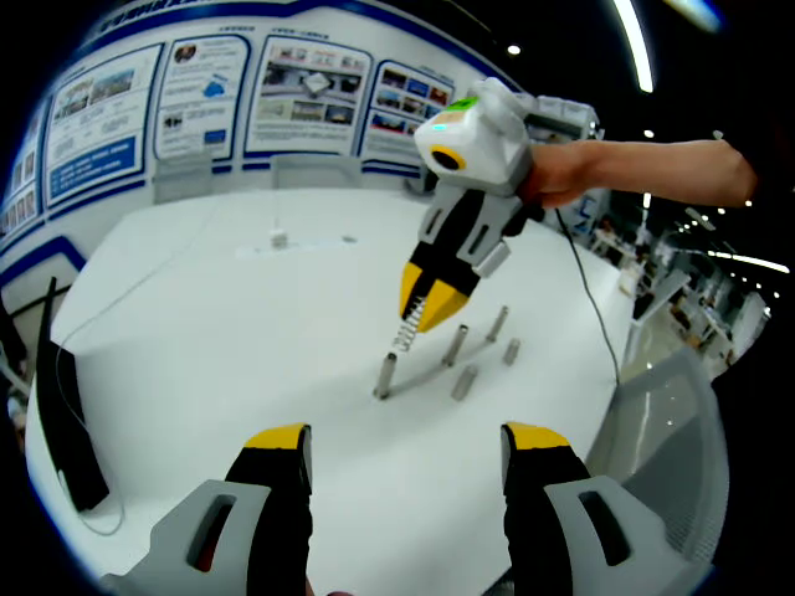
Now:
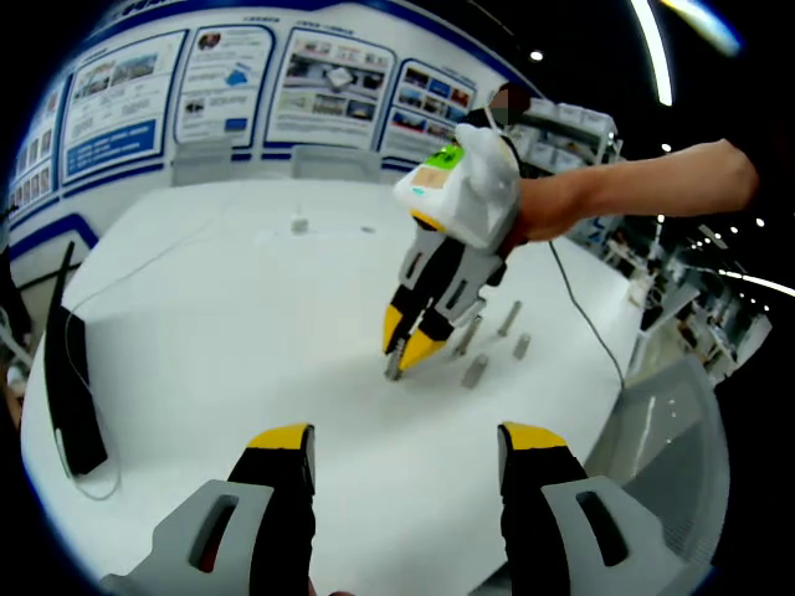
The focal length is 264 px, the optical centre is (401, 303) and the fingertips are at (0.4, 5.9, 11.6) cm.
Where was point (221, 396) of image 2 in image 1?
[214, 423]
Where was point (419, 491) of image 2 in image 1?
[415, 505]
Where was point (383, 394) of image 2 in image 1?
[373, 411]
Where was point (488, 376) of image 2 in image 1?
[479, 385]
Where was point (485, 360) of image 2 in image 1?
[474, 370]
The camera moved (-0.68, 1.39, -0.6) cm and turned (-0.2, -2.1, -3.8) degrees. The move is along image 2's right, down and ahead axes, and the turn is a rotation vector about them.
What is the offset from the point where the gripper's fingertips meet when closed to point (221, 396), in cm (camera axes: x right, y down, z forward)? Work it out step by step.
Match in image 1: (214, 423)
Lens distortion: too large to triangulate
Estimated depth ≈ 19.0 cm
Right of the camera ≈ -16.5 cm
Down from the camera ≈ 8.6 cm
Offset = (right, down, depth) − fingertips = (-16.5, 8.6, 19.0) − (0.4, 5.9, 11.6) = (-16.9, 2.7, 7.4) cm
Between the fingers? no
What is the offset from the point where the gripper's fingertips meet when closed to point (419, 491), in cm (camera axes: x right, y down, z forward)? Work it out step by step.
Match in image 1: (415, 505)
Lens distortion: too large to triangulate
Estimated depth ≈ 17.3 cm
Right of the camera ≈ 1.4 cm
Down from the camera ≈ 15.1 cm
Offset = (right, down, depth) − fingertips = (1.4, 15.1, 17.3) − (0.4, 5.9, 11.6) = (1.0, 9.2, 5.7) cm
Between the fingers? no
